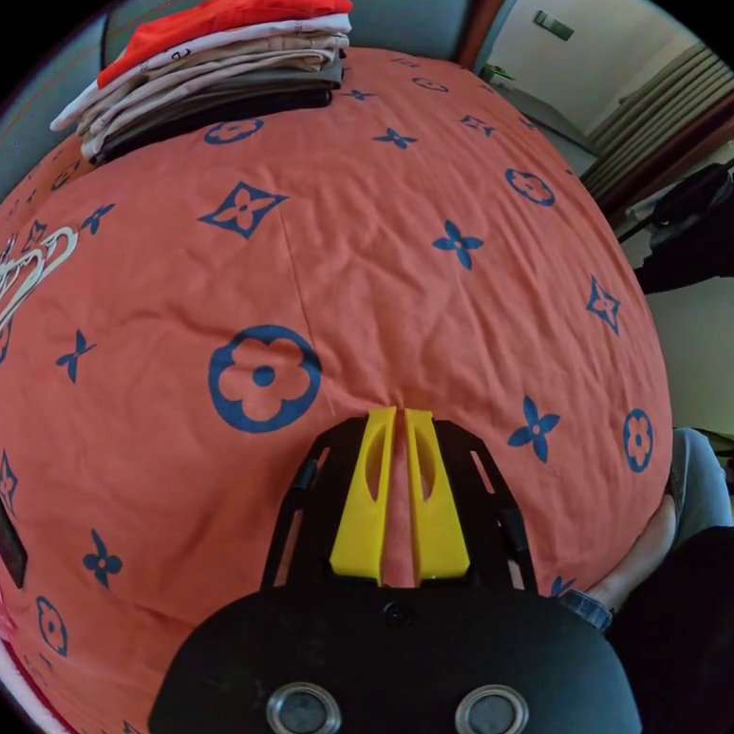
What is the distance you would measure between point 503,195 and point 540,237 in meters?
0.066

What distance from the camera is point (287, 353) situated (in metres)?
0.166

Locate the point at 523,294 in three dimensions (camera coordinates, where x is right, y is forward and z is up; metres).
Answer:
(0.135, 0.206, 0.068)

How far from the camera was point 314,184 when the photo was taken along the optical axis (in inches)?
8.45

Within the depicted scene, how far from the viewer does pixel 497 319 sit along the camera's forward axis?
0.194 metres

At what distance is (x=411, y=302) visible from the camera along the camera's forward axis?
18.8cm

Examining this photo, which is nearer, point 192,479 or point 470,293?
point 192,479

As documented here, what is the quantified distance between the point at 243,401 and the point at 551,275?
0.945 ft

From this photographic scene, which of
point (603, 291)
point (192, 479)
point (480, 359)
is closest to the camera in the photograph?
point (192, 479)

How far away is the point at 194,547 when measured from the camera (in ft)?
0.398

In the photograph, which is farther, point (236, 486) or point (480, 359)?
point (480, 359)

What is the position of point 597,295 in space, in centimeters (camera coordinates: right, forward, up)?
(25.4, 22.3, 9.2)

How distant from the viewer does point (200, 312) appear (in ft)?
0.550

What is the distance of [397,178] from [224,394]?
0.244 m

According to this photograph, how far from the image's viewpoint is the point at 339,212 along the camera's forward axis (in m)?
0.207

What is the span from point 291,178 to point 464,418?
0.258m

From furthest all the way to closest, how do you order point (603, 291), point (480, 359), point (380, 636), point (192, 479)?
point (603, 291)
point (480, 359)
point (192, 479)
point (380, 636)

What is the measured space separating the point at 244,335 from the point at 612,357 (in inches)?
13.32

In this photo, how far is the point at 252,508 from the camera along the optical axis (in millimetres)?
136

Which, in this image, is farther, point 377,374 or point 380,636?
point 377,374

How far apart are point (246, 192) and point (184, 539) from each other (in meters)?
0.277

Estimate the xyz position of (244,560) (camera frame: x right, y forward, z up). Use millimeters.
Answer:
(-79, 124, -114)

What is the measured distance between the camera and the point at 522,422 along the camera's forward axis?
0.562 ft
